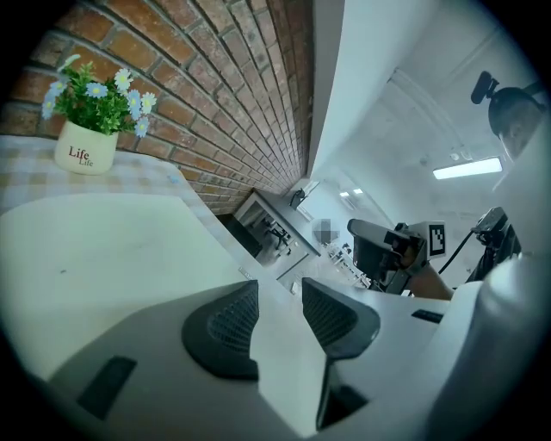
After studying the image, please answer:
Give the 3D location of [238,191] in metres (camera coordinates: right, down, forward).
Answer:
(-0.272, -0.188, 0.899)

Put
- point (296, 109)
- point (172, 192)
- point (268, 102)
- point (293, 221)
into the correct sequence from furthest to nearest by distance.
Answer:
point (293, 221) → point (296, 109) → point (268, 102) → point (172, 192)

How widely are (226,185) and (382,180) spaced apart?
3.12m

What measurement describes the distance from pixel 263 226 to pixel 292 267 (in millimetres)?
1733

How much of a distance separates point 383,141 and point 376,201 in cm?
137.1

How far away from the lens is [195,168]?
44.6 cm

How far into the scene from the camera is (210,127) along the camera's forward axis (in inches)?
14.16

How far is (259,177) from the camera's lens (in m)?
1.00

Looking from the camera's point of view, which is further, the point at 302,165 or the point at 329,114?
the point at 302,165

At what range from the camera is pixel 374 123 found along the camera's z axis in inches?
71.41

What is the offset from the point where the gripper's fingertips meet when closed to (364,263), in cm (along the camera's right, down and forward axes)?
(14.8, 2.7, 9.0)

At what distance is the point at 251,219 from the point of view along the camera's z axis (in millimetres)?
1940

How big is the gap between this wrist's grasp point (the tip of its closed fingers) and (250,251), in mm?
811

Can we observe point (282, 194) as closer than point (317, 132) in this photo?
No

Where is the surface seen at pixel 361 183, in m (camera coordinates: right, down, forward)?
(1.808, -0.751, 2.466)

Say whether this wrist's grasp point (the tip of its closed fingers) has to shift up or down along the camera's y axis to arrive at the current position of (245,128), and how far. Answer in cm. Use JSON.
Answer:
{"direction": "up", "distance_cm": 43.8}

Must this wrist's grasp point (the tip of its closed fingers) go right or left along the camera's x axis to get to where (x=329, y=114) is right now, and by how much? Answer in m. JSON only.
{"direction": "right", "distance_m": 0.309}

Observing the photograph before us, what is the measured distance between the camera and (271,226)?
2.75 m

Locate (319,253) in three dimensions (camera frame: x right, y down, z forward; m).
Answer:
(0.347, 0.284, 0.998)

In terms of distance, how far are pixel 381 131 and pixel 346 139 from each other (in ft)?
2.48

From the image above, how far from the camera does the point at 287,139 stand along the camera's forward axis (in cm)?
84.3

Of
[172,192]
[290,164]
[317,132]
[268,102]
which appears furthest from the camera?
[290,164]

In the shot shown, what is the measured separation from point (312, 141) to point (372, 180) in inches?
85.25

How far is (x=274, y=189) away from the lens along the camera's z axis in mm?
1645

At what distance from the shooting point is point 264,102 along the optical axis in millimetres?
436

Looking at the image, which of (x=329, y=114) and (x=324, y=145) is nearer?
(x=329, y=114)

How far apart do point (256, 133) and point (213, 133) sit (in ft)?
0.80
